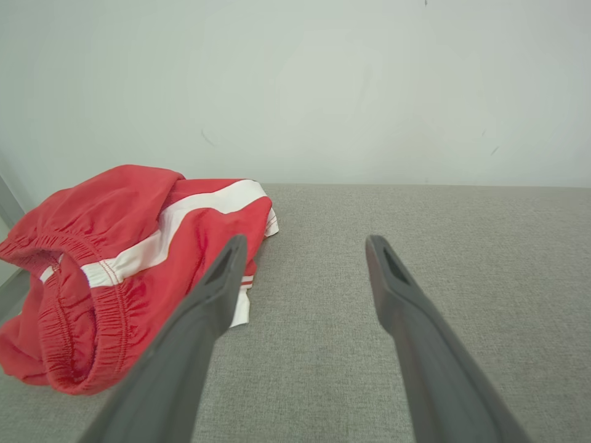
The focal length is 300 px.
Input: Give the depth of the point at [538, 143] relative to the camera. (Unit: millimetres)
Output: About 538 mm.
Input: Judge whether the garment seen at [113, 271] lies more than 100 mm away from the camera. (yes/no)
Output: Yes.
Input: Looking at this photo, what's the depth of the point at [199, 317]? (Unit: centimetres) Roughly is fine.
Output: About 7 cm.
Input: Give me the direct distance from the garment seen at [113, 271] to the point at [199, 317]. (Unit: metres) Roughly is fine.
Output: About 0.18 m.
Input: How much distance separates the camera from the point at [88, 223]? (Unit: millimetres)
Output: About 243 mm.
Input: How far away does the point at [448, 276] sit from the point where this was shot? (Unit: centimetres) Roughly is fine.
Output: About 28 cm.
